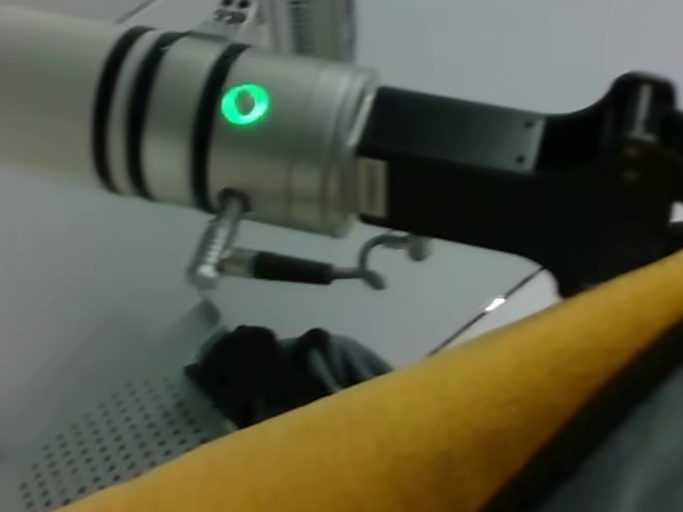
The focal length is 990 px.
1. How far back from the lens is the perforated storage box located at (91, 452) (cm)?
58.3 centimetres
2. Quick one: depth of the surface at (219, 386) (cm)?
55.9 centimetres
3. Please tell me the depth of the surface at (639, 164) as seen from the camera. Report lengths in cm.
25.2 centimetres
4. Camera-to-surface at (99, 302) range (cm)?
73.0 centimetres
